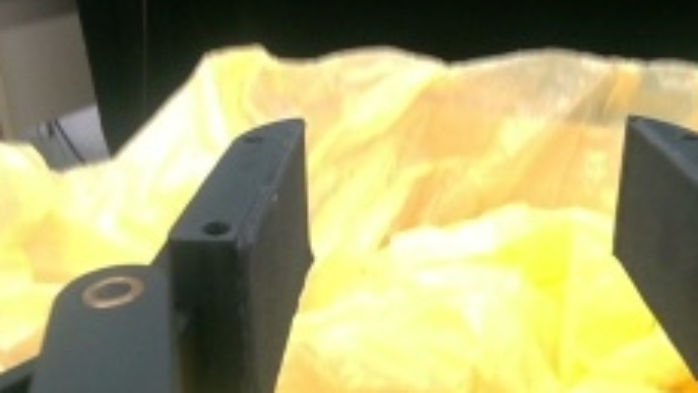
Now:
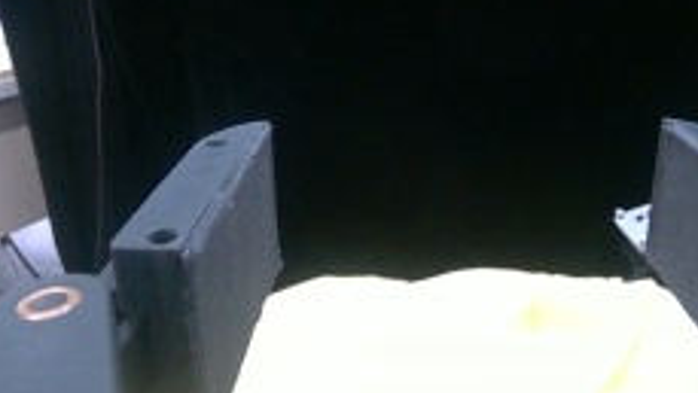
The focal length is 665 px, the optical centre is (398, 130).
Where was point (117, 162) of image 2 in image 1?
[162, 52]
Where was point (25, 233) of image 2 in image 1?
[74, 120]
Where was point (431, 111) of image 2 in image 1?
[478, 13]
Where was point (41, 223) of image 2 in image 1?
[88, 111]
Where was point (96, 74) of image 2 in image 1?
out of view
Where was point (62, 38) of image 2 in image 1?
out of view
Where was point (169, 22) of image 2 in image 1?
out of view
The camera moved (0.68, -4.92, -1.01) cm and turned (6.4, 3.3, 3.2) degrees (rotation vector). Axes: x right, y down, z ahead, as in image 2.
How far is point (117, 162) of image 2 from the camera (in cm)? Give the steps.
In image 1: (162, 52)
Lens distortion: small
Without the rotation = (162, 52) rotated by (-6.4, -3.3, -3.2) degrees = (117, 140)
Disparity in y = 140 - 162 = -22 px
Pixels from centre = 140 - 130 = 10 px
Depth = (focal length · move down - pixels from centre · move ahead) / disparity = (665 · (-4.92) - 10 · (-1.01)) / (-22) = (-3271.8 - (-10.1)) / (-22) = -3261.7 / (-22) = 148.3 cm
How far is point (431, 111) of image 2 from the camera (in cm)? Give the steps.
In image 1: (478, 13)
Lens distortion: small
Without the rotation = (478, 13) rotated by (-6.4, -3.3, -3.2) degrees = (434, 86)
Disparity in y = 86 - 111 = -25 px
Pixels from centre = 86 - 130 = -44 px
Depth = (focal length · move down - pixels from centre · move ahead) / disparity = (665 · (-4.92) - (-44) · (-1.01)) / (-25) = (-3271.8 - 44.44) / (-25) = -3316.24 / (-25) = 132.6 cm
